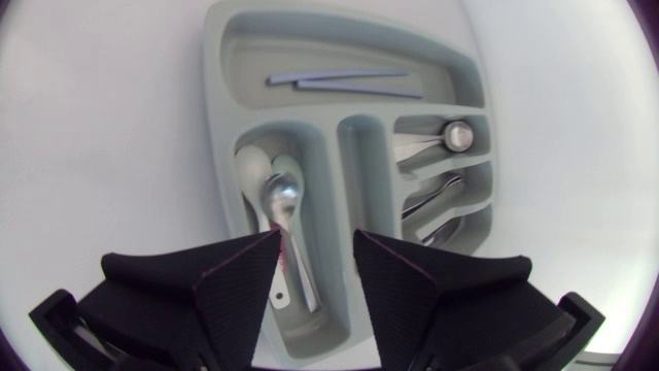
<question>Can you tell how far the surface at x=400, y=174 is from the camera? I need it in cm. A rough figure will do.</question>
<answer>18 cm.</answer>
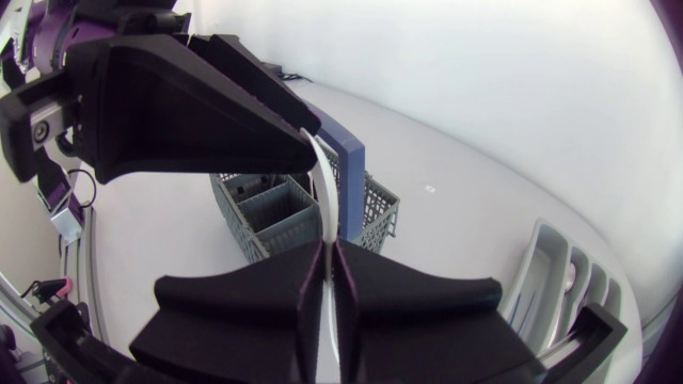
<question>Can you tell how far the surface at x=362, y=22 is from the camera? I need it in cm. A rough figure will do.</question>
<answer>68 cm.</answer>
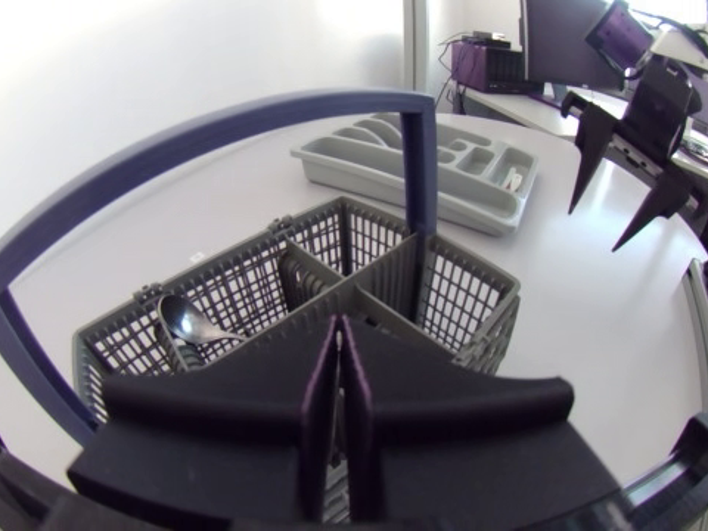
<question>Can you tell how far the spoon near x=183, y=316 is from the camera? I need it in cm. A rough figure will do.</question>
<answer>16 cm.</answer>
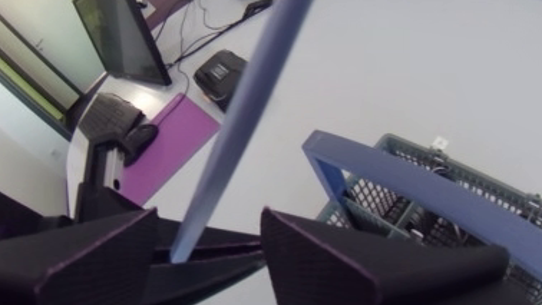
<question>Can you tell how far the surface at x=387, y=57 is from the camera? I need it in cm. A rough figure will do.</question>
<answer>51 cm.</answer>
